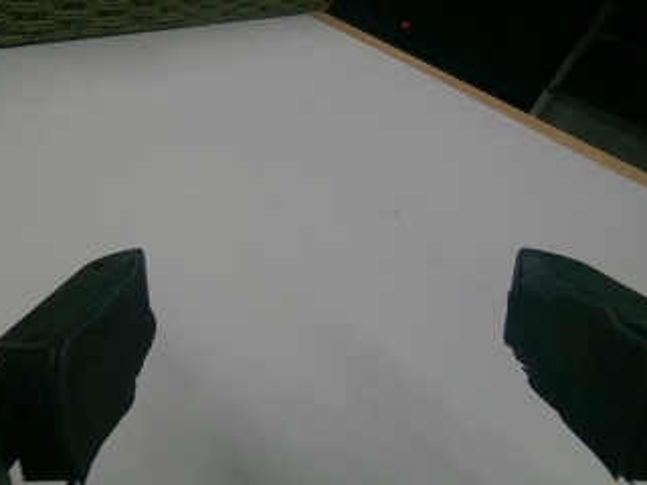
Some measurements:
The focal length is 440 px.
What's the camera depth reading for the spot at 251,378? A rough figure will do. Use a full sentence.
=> The camera sees the spot at 251,378 at a depth of 15cm.
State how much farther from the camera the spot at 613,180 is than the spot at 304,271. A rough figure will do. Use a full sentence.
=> The depth offset of the spot at 613,180 relative to the spot at 304,271 is 18cm.
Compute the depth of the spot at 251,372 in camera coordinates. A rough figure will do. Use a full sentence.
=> From the lens, the spot at 251,372 is about 16cm away.
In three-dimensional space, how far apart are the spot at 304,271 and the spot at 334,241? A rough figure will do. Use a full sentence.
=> The real-world distance between the spot at 304,271 and the spot at 334,241 is approximately 3cm.
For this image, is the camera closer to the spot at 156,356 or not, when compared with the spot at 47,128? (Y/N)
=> Y.
